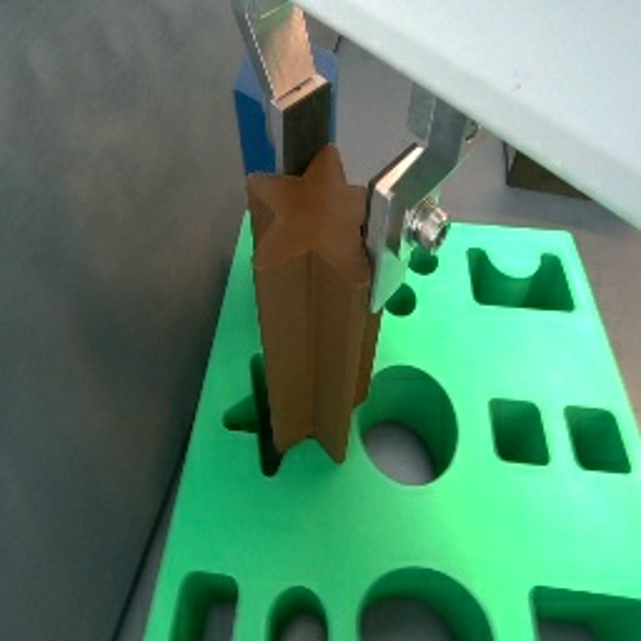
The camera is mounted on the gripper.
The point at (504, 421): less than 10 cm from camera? no
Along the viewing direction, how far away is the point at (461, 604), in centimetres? 17.8 cm
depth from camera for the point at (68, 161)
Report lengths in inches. 9.2 in
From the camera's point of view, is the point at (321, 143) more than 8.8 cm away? yes
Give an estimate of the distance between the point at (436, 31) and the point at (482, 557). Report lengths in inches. 6.5 in
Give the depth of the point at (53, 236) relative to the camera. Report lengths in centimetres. 21.9 cm
